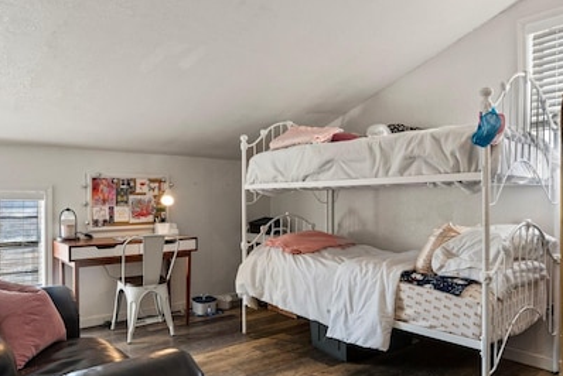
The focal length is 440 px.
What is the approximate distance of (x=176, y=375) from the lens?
101 cm

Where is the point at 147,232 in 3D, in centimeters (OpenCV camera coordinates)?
(-134, 45, 430)

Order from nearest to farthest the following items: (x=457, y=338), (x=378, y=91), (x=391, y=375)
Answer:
(x=457, y=338) < (x=391, y=375) < (x=378, y=91)

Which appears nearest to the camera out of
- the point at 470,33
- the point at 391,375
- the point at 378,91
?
the point at 391,375

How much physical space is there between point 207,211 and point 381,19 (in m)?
2.72

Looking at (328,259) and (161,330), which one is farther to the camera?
(161,330)

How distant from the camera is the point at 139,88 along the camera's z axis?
305 centimetres

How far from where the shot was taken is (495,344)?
248 centimetres

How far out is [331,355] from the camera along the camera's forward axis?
10.2 feet

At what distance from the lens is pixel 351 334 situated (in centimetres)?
269

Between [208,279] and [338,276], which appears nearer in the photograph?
[338,276]

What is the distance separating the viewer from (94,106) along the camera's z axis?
314 centimetres

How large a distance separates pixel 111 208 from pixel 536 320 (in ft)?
11.7

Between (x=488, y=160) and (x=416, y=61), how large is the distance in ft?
5.68

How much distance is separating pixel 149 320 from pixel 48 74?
2.30 metres

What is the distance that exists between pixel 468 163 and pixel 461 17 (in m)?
1.42

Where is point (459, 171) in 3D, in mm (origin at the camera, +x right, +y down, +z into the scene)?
(927, -82, 2319)

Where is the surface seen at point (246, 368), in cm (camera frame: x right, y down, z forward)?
(-24, 122, 289)

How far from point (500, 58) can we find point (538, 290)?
166 cm

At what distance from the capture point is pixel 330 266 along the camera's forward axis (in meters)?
3.00

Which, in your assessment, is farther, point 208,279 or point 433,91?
point 208,279

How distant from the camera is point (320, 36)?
2973mm

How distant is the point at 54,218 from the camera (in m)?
3.78
